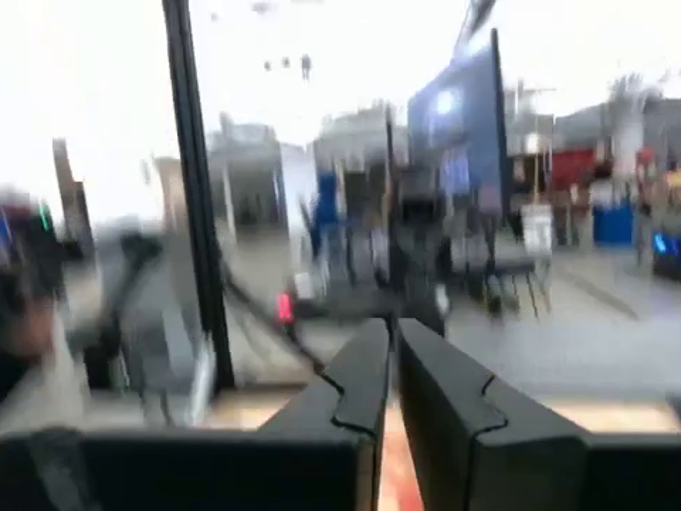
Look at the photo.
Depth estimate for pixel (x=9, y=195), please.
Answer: It's about 364 centimetres away.
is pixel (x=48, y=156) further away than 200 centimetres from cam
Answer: Yes.
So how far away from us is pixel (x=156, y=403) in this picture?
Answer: The depth is 85 centimetres.
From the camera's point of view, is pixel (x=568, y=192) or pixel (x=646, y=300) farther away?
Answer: Pixel (x=568, y=192), it's more distant.
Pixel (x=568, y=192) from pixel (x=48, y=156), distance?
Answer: approx 516 centimetres
